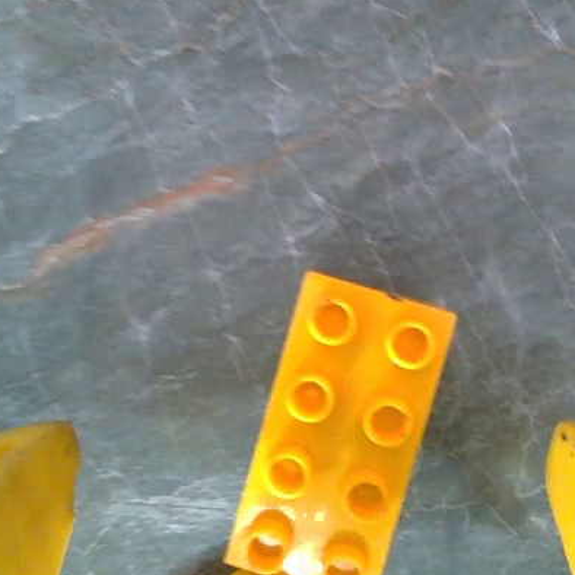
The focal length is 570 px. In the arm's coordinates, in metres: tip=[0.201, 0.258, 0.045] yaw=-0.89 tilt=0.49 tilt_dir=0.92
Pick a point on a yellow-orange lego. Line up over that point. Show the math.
Yellow-orange lego: pixel (343, 438)
Where the gripper would land: (327, 416)
Offset right in the picture ≈ 0.003 m
Offset up in the picture ≈ -0.005 m
Picture right, in the arm's axes = (cos(yaw), sin(yaw)) = (cos(-0.89), sin(-0.89)) = (0.629, -0.777)
Picture up, in the arm's axes = (-sin(yaw), cos(yaw)) = (0.777, 0.629)
Move = offset right · picture right + offset up · picture up = 0.003 · (0.629, -0.777) + (-0.005) · (0.777, 0.629) = (-0.002, -0.005) m
Target = tip + move = (0.201, 0.258) + (-0.002, -0.005) = (0.199, 0.253) m
Distance to move = √((-0.002)² + (-0.005)²) = 0.005 m
Lined up before moving (within 0.02 m)? 0.005 < 0.02, so yes
